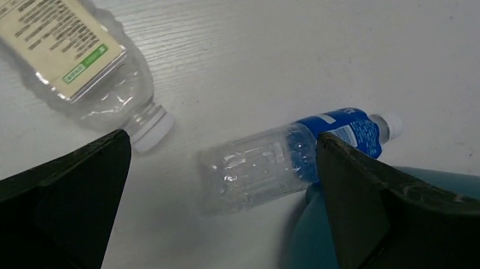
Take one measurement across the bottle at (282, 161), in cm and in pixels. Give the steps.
True size ≈ 22.1 cm
Edge pixels: (203, 187), (402, 123)
Size in pixels = √((402 - 203)² + (187 - 123)²) = 209 px
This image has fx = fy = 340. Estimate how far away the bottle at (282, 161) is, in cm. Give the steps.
Depth = focal length · true size / size in pixels = 340 · 22.1 / 209 = 36.0 cm
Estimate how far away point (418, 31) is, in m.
0.410
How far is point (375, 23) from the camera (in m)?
0.391
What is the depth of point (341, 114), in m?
0.328
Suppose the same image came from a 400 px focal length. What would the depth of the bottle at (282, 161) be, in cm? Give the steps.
Depth = focal length · true size / size in pixels = 400 · 22.1 / 209 = 42.3 cm
